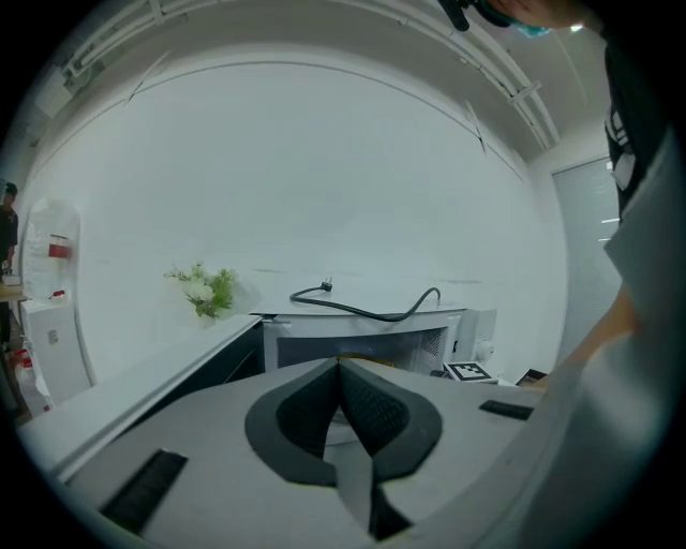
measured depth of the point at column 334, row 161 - 0.55 meters
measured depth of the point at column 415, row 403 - 0.05 meters
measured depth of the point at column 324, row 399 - 0.08 meters
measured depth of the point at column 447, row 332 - 0.28 meters
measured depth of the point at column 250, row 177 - 0.46 meters
